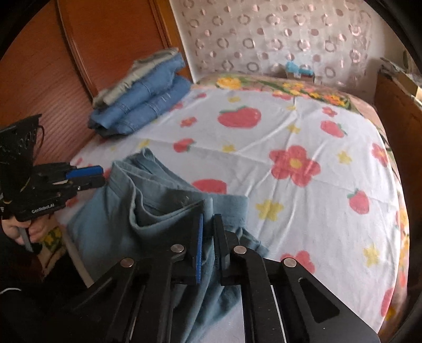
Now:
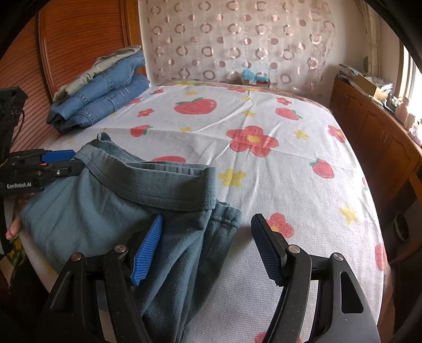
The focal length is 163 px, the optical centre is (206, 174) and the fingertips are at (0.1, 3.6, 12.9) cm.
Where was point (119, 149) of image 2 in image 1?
[161, 169]
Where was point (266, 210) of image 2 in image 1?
[294, 247]
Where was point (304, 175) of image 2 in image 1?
[339, 210]
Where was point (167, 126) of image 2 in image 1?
[210, 142]
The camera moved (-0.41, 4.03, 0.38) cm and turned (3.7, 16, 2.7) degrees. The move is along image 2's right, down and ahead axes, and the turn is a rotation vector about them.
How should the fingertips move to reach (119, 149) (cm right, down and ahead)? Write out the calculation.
Same point in image 1: (161, 169)
Lens distortion: significant, but it mostly cancels in the depth
With the camera's turn undone = (161, 169) rotated by (-3.7, -16, -2.7) degrees = (106, 183)
Disparity in y = 183 − 149 = 34 px
Pixels from centre = 183 − 174 = 9 px
Depth = (focal length × move down − pixels from centre × move ahead) ÷ disparity = (163 × 4.03 − 9 × 0.38) ÷ 34 = (656.89 − 3.42) ÷ 34 = 653.47 ÷ 34 = 19.2 cm
Right of the camera ≈ -11.5 cm
Down from the camera ≈ -3.3 cm
From the fingertips = (right, down, depth) − fingertips = (-11.5, -3.3, 19.2) − (0.1, 3.6, 12.9) = (-11.6, -6.9, 6.3) cm
Between the fingers? no
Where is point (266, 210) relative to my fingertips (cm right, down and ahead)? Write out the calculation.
Same point in image 1: (294, 247)
Lens distortion: too large to triangulate
Depth by eye ≈ 13.0 cm
Right of the camera ≈ 5.1 cm
Down from the camera ≈ 3.1 cm
From the fingertips = (right, down, depth) − fingertips = (5.1, 3.1, 13.0) − (0.1, 3.6, 12.9) = (5.0, -0.5, 0.1) cm
Between the fingers? maybe
